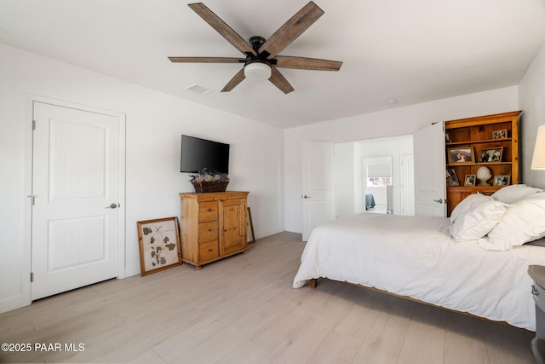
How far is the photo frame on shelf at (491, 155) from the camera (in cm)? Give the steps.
Endpoints: (480, 155), (503, 154)
Actual size ≈ 32.2 cm
Size in pixels = sqrt((503 - 480)^2 + (155 - 154)^2) = 23 px
Focal length ≈ 230 px
Depth = focal length * actual size / size in pixels = 230 * 32.2 / 23 = 322.0 cm
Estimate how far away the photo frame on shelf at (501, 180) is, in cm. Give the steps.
Endpoints: (493, 180), (510, 180)
Actual size ≈ 23.2 cm
Size in pixels = 510 - 493 = 17 px
Depth = focal length * actual size / size in pixels = 230 * 23.2 / 17 = 313.9 cm
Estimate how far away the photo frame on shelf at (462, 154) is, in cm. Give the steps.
Endpoints: (447, 156), (474, 154)
Actual size ≈ 40.1 cm
Size in pixels = sqrt((474 - 447)^2 + (156 - 154)^2) = 27 px
Depth = focal length * actual size / size in pixels = 230 * 40.1 / 27 = 341.6 cm
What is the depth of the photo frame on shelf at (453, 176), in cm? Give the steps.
Endpoints: (452, 168), (452, 186)
Actual size ≈ 25.9 cm
Size in pixels = 186 - 168 = 18 px
Depth = focal length * actual size / size in pixels = 230 * 25.9 / 18 = 330.9 cm
